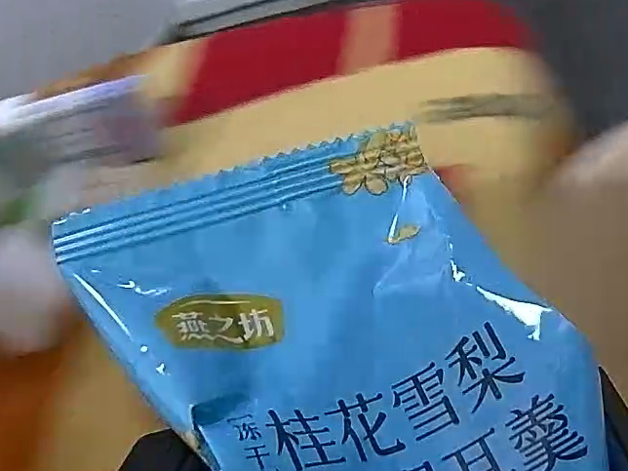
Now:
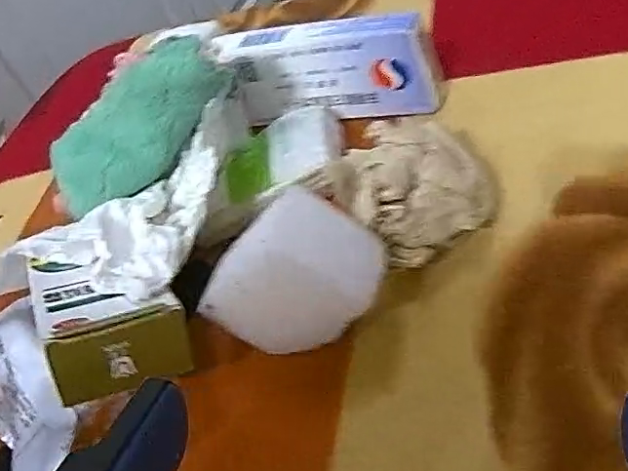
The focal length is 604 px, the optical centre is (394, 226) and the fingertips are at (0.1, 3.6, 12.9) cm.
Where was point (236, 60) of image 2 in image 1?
[11, 132]
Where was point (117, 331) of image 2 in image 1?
out of view
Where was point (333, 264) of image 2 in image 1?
[31, 281]
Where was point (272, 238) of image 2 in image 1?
out of view
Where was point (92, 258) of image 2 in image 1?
out of view
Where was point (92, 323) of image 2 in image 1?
out of view
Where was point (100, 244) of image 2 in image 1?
out of view
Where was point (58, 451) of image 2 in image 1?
out of view
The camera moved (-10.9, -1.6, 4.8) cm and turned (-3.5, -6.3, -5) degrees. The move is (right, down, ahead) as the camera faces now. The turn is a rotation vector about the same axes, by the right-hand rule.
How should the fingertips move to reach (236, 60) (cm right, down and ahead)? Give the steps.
Same point in image 1: (11, 132)
Lens distortion: too large to triangulate
Depth ~ 29.5 cm
Right of the camera ~ -8.1 cm
Down from the camera ~ -8.5 cm
Offset = (right, down, depth) - fingertips = (-8.1, -8.5, 29.5) - (0.1, 3.6, 12.9) = (-8.2, -12.1, 16.6) cm
If I closed now, would that point be between the fingertips? no
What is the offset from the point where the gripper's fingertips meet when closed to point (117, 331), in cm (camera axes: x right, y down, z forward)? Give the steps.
Same point in image 1: out of view, so can't triangulate
Depth ~ 18.4 cm
Right of the camera ~ -9.2 cm
Down from the camera ~ 3.5 cm
Offset = (right, down, depth) - fingertips = (-9.2, 3.5, 18.4) - (0.1, 3.6, 12.9) = (-9.3, -0.1, 5.5) cm
If I closed now, would that point be between the fingertips? no
